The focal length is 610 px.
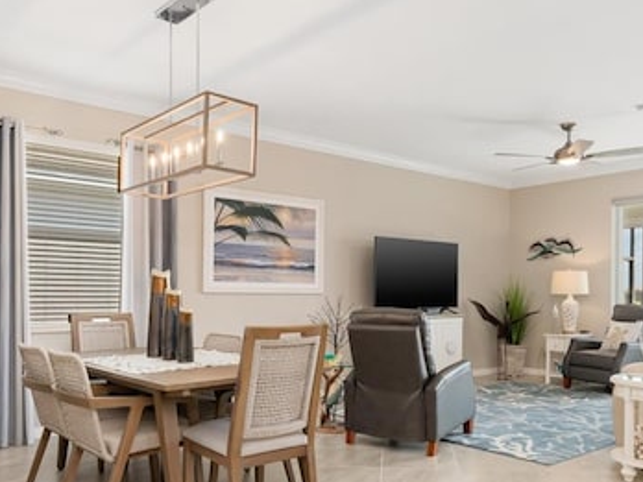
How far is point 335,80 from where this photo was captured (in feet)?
14.8

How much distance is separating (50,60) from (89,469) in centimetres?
267

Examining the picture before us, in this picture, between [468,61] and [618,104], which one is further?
[618,104]

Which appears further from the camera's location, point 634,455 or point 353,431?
point 353,431

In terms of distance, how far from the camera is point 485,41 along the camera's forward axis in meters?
3.76

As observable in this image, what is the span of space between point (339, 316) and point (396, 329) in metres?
2.50

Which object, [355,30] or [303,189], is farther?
[303,189]

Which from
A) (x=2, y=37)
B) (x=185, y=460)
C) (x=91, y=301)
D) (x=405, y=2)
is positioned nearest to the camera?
(x=185, y=460)

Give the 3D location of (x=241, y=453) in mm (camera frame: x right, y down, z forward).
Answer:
(-341, 910, 2536)

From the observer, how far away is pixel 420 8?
132 inches

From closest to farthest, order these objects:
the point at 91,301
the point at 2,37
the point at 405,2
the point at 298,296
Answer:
the point at 405,2 < the point at 2,37 < the point at 91,301 < the point at 298,296

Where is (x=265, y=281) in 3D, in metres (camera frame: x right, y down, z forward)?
(-0.52, 0.40, 5.75)

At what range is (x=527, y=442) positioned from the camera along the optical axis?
416 cm

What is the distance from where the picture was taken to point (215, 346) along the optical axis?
3928 mm

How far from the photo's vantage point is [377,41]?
3.81 m

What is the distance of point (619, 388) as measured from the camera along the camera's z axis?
3.54 m

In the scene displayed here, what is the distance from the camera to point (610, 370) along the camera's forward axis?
6047 mm

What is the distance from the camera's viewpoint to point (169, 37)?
3859 mm

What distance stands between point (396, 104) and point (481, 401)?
291 cm

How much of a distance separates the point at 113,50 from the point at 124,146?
734 millimetres

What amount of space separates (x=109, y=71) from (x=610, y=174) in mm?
5735

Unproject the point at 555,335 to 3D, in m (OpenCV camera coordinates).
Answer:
(2.78, 1.12, 6.99)

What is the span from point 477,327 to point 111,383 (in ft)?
18.2
